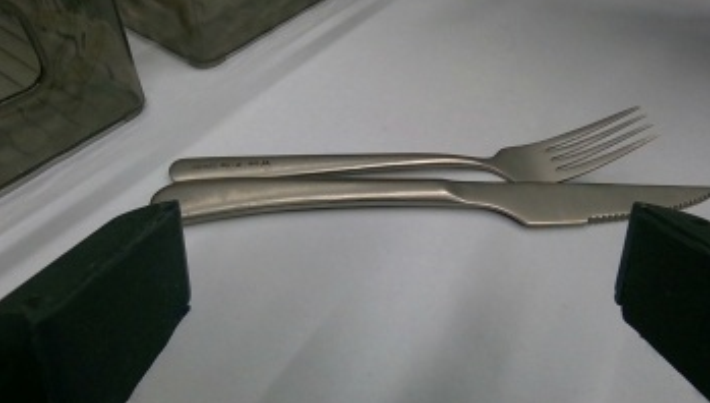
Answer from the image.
the steel knife at (440, 200) camera distance	17 centimetres.
estimated 3D distance, the steel knife at (440, 200) to pixel (100, 82)	14 centimetres.
farther of the steel fork at (409, 159) and pixel (477, 310)	The steel fork at (409, 159).
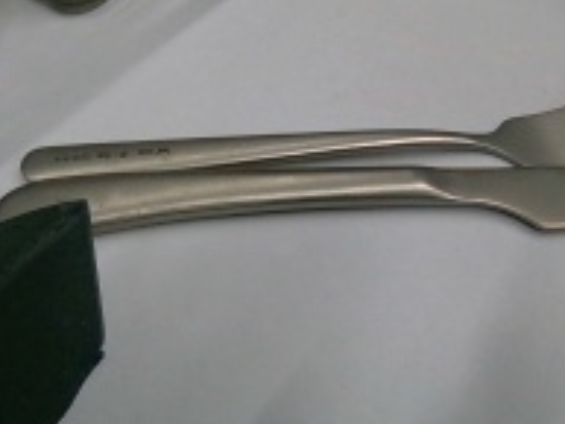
the matte steel four-tined fork at (376, 141) camera distance	18 centimetres.
estimated 3D distance, the matte steel four-tined fork at (376, 141) to the matte steel table knife at (420, 191)	2 centimetres.
farther of pixel (259, 130) and pixel (373, 404)	Pixel (259, 130).
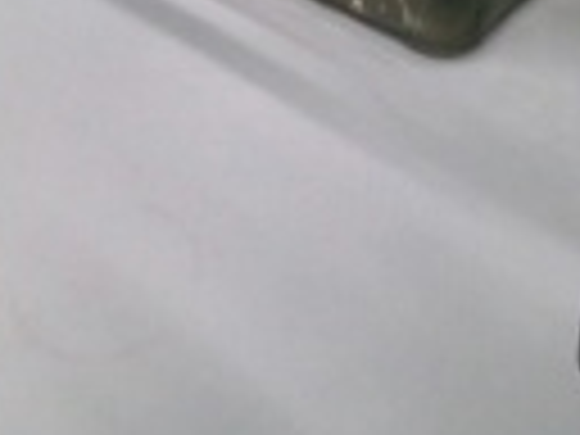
pixel (74, 319) camera distance	19 centimetres.
estimated 3D distance, pixel (246, 52) to pixel (419, 369)	9 centimetres.
farther of pixel (246, 52) and pixel (242, 296)	Pixel (246, 52).
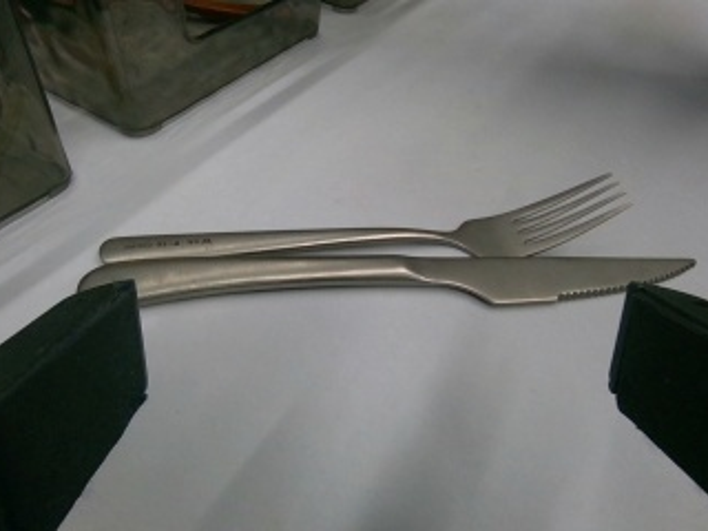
the fork at (363, 235) camera distance	18 centimetres.
estimated 3D distance, pixel (29, 164) to the fork at (363, 235)	12 centimetres.
farther of pixel (248, 394) and pixel (29, 164)	Pixel (29, 164).
